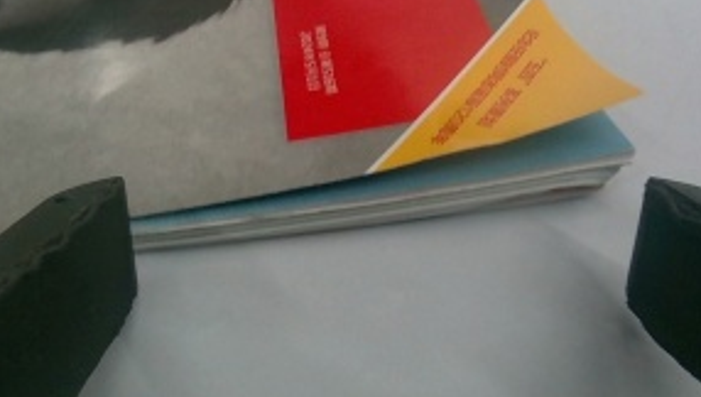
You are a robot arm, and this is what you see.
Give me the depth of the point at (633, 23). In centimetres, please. ~13.6 centimetres
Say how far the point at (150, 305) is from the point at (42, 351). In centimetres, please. ~3.4 centimetres
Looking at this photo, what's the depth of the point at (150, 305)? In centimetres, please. ~9.8 centimetres
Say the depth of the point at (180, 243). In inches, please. ~4.1 inches
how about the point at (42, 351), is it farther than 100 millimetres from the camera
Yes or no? no
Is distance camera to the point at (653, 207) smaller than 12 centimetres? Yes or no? yes
